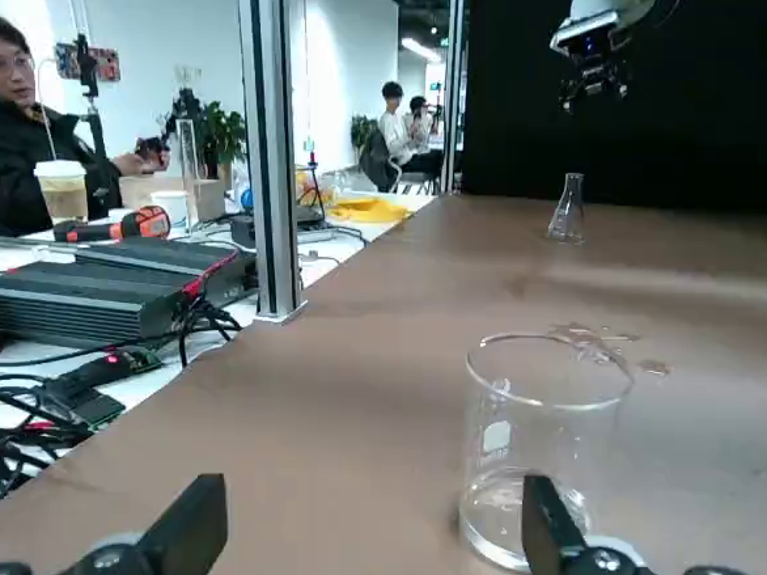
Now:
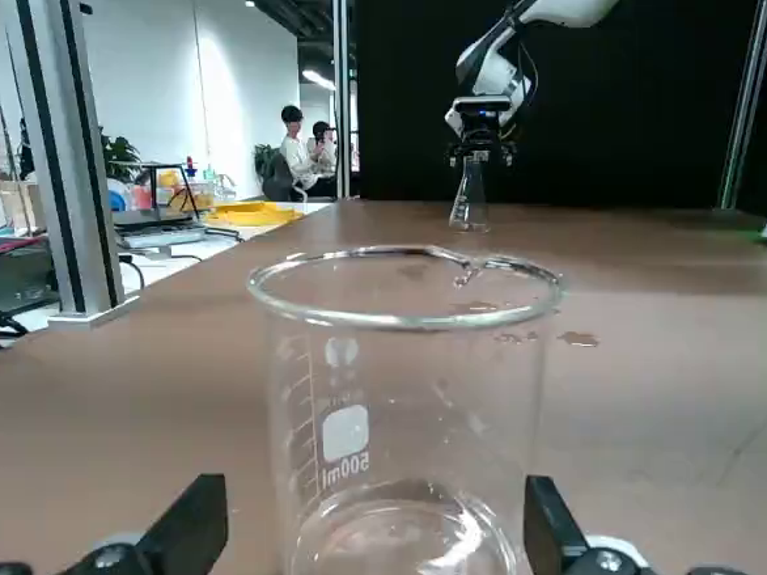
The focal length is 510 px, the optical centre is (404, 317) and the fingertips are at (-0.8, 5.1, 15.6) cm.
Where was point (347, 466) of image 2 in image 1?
[495, 455]
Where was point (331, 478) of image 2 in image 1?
[486, 461]
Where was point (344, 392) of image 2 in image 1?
[499, 412]
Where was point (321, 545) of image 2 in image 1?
[478, 498]
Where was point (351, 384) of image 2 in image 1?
[503, 409]
